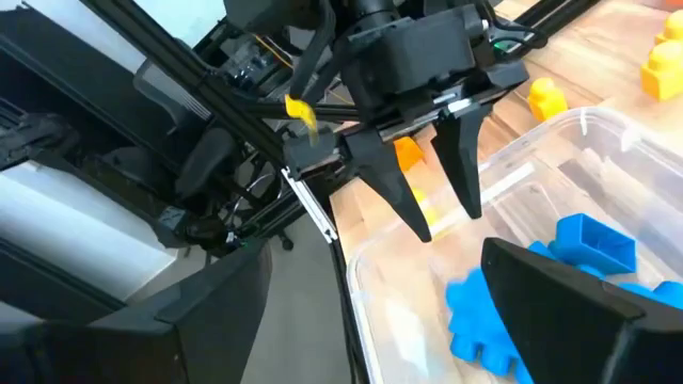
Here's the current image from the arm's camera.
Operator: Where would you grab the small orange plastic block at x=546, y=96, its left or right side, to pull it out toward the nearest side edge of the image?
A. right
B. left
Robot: A
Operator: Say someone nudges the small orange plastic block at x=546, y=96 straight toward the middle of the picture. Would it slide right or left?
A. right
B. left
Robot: B
